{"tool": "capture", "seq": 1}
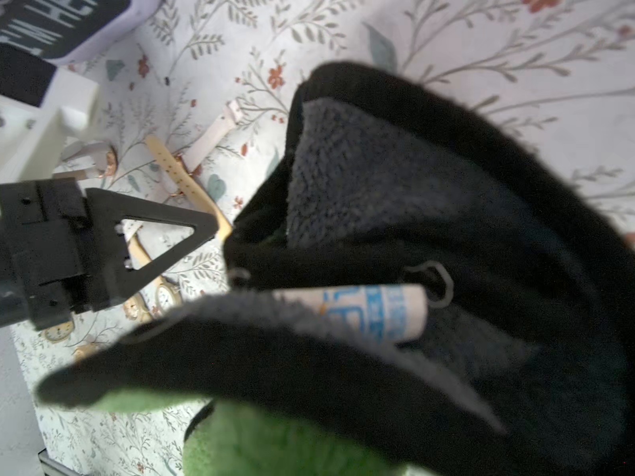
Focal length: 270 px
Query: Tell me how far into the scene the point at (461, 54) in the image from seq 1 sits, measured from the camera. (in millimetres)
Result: 127 mm
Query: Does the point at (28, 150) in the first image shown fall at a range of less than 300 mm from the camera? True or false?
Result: true
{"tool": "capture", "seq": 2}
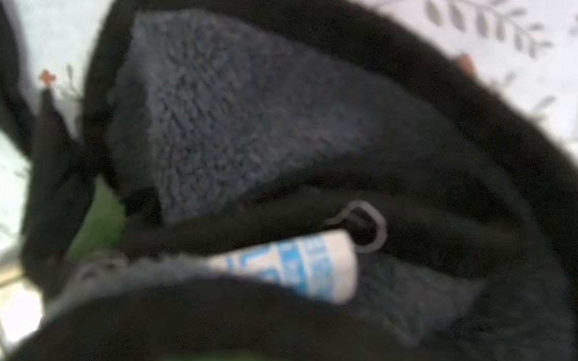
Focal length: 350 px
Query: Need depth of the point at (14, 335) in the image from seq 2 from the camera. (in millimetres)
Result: 100 mm
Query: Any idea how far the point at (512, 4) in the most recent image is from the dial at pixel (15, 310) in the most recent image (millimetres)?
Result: 171 mm
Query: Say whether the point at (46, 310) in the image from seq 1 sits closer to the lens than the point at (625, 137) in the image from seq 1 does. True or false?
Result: false
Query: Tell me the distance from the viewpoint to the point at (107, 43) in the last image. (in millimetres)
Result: 85 mm
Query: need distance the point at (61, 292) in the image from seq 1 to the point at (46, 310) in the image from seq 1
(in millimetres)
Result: 9 mm
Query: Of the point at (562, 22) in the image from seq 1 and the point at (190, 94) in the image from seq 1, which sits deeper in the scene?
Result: the point at (190, 94) in the image from seq 1
